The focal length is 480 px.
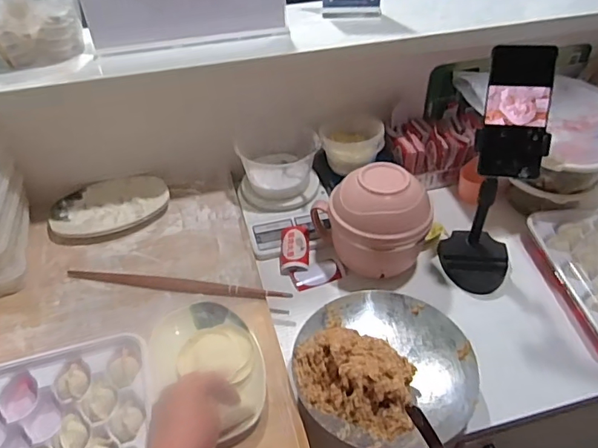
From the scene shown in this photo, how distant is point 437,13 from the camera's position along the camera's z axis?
3.328 feet

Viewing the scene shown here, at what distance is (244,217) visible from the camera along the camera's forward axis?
846 mm

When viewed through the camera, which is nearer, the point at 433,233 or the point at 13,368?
the point at 13,368

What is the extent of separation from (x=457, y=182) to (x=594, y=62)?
38.5 centimetres

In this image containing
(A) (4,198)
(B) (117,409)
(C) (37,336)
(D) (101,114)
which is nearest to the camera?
(B) (117,409)

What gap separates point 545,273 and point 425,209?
0.227 m

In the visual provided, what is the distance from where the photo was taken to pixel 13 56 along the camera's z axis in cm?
69.9

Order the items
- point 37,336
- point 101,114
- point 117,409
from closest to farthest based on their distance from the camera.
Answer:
point 117,409 < point 37,336 < point 101,114

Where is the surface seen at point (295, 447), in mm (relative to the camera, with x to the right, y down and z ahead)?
(-4, 252, 543)

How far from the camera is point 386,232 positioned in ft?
2.278

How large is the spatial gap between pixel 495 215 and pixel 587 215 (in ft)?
0.482

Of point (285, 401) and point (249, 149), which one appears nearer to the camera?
point (285, 401)

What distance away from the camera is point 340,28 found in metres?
0.793

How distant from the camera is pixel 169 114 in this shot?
0.901 metres

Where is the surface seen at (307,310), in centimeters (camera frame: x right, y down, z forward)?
(1.3, 13.0, 72.7)

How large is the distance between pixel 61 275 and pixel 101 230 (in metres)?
0.102

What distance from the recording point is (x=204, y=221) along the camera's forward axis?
0.834m

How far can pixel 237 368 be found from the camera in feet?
1.979

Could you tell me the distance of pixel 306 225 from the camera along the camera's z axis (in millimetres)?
827

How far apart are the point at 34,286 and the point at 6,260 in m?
0.054

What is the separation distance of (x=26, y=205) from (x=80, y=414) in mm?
425

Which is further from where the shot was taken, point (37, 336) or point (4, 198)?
point (4, 198)

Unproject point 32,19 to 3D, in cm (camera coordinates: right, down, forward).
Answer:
(-37.5, -28.8, 68.0)
